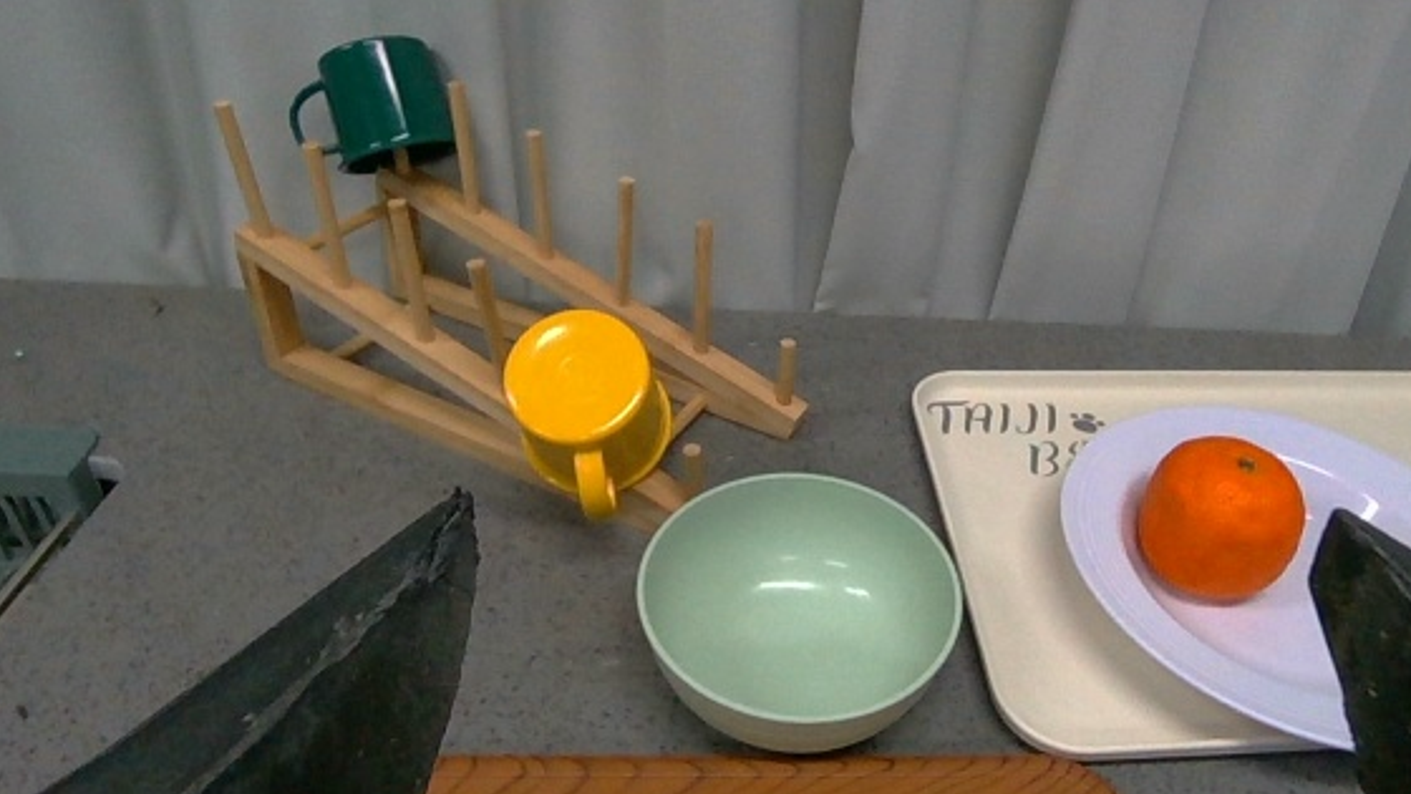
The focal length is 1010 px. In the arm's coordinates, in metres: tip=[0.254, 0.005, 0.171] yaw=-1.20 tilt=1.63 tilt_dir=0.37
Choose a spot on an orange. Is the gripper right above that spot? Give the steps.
Orange: pixel (1223, 515)
Spot straight below the gripper: below the image
Offset right in the image ≈ 0.195 m
Offset up in the image ≈ 0.295 m
Image right, in the arm's axes = (cos(yaw), sin(yaw)) = (cos(-1.20), sin(-1.20)) = (0.362, -0.932)
Image up, in the arm's axes = (-sin(yaw), cos(yaw)) = (0.932, 0.362)
Move = offset right × image right + offset up × image up = 0.195 × (0.362, -0.932) + 0.295 × (0.932, 0.362) = (0.346, -0.075) m
Goal = tip + move = (0.254, 0.005) + (0.346, -0.075) = (0.600, -0.070) m
Distance to move = √(0.346² + (-0.075)²) = 0.354 m
Lined up (within 0.02 m)? 0.354 ≥ 0.02, so no
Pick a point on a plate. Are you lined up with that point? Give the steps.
Plate: pixel (1256, 654)
Spot straight below the gripper: below the image
Offset right in the image ≈ 0.218 m
Offset up in the image ≈ 0.276 m
Image right, in the arm's axes = (cos(yaw), sin(yaw)) = (cos(-1.20), sin(-1.20)) = (0.362, -0.932)
Image up, in the arm's axes = (-sin(yaw), cos(yaw)) = (0.932, 0.362)
Move = offset right × image right + offset up × image up = 0.218 × (0.362, -0.932) + 0.276 × (0.932, 0.362) = (0.336, -0.103) m
Goal = tip + move = (0.254, 0.005) + (0.336, -0.103) = (0.590, -0.098) m
Distance to move = √(0.336² + (-0.103)²) = 0.351 m
Lined up (within 0.02 m)? 0.351 ≥ 0.02, so no
